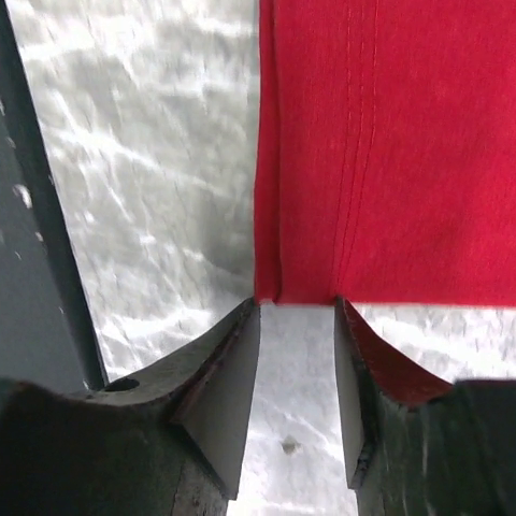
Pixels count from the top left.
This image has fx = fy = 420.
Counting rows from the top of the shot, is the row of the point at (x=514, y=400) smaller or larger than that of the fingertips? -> Larger.
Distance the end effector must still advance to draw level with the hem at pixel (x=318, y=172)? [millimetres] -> 18 mm.
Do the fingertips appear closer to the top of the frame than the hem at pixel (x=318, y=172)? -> No.
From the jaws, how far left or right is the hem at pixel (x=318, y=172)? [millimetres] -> Right by 7 mm.
